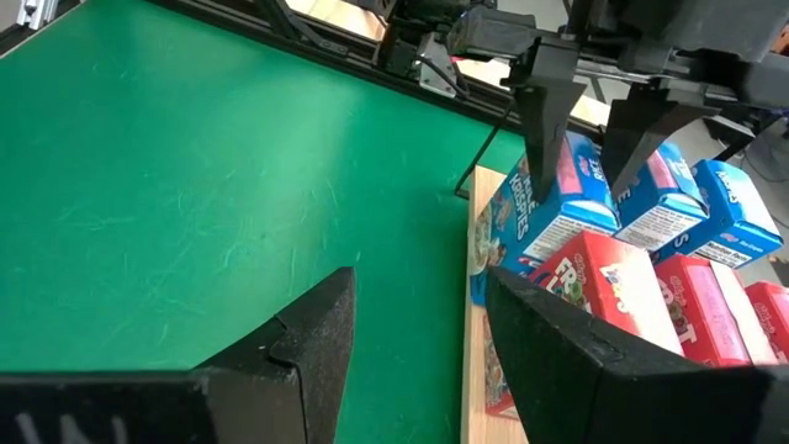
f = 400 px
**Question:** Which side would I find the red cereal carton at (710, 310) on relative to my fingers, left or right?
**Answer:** Right.

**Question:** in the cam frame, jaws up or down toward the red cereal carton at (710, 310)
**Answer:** Down.

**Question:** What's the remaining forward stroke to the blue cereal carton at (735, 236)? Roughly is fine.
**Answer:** 16 centimeters.

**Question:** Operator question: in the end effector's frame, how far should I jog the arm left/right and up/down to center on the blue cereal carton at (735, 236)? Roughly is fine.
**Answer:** 23 centimeters right, then 5 centimeters down.

